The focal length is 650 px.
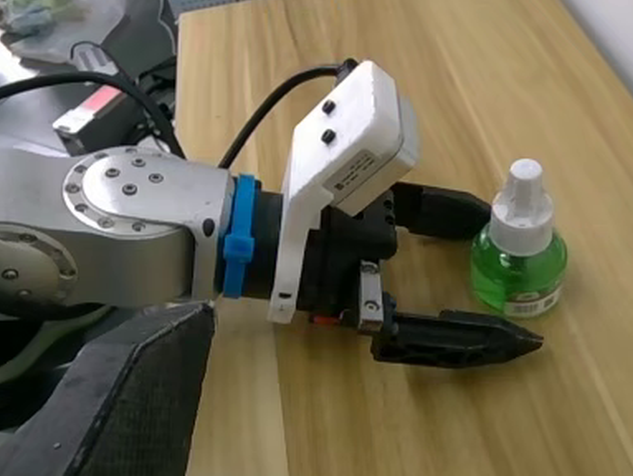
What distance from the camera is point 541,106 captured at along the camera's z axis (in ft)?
1.30

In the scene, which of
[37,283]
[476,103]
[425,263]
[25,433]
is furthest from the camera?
[476,103]

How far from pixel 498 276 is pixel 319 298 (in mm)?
82

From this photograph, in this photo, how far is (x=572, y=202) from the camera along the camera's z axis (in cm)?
34.0

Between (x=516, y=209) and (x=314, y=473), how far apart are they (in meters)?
0.14

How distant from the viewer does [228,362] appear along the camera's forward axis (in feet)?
1.01

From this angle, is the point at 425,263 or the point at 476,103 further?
the point at 476,103

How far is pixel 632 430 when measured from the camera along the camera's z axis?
9.98 inches

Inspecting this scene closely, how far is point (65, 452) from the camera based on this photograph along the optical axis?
0.06 meters

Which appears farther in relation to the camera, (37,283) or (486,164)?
(486,164)

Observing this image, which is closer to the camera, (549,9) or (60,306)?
(60,306)

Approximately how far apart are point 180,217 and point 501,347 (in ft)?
0.48

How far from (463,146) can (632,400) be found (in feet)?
0.59

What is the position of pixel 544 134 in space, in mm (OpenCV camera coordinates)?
(138, -62, 379)

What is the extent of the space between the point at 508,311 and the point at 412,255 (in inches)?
2.39

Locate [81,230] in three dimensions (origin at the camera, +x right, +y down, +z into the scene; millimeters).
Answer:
(-87, -3, 252)

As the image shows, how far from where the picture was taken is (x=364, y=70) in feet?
0.81

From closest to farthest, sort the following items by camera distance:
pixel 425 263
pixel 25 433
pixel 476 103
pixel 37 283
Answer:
pixel 25 433
pixel 37 283
pixel 425 263
pixel 476 103

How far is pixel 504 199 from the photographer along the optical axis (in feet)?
0.90

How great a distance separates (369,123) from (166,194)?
0.302ft

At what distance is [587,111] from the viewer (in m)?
0.39

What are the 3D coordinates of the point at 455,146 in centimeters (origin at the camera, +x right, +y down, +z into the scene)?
(8.4, -5.5, 38.2)

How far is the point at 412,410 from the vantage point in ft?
0.90
